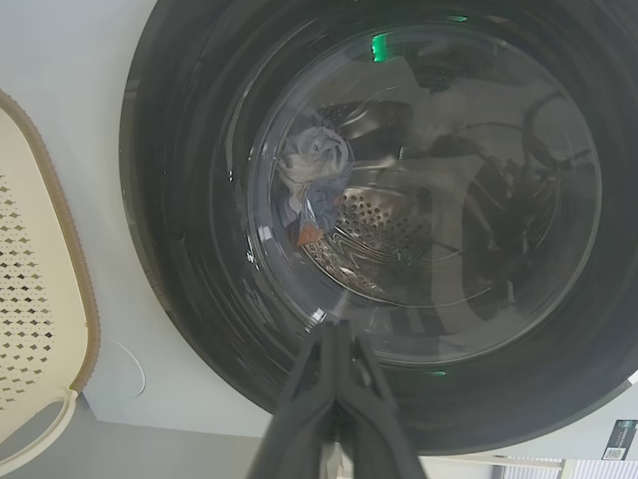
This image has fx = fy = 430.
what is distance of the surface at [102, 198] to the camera ~41.2 cm
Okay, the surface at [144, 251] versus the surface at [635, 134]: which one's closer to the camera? the surface at [635, 134]
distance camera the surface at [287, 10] ~28.9 cm
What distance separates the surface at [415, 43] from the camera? ~31.6 cm
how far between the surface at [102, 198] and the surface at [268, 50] ~22.0 cm
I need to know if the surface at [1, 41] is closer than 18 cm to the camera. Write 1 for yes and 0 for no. 0
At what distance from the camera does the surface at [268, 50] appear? ~30.6 cm
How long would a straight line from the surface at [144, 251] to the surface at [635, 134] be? ~39.7 cm
